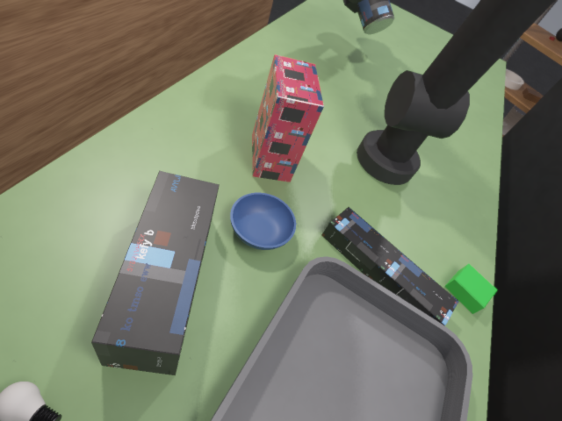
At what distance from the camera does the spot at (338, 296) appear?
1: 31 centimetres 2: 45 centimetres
2
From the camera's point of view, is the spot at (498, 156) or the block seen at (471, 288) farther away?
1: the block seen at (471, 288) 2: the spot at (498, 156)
2
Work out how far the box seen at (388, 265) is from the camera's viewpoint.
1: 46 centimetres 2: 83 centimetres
1
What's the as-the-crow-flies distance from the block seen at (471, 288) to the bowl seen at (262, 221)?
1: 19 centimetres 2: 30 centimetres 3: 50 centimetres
2
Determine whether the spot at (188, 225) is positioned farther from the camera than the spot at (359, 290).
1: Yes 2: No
2
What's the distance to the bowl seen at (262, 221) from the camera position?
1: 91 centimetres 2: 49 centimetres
2
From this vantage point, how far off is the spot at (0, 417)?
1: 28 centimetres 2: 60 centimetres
1
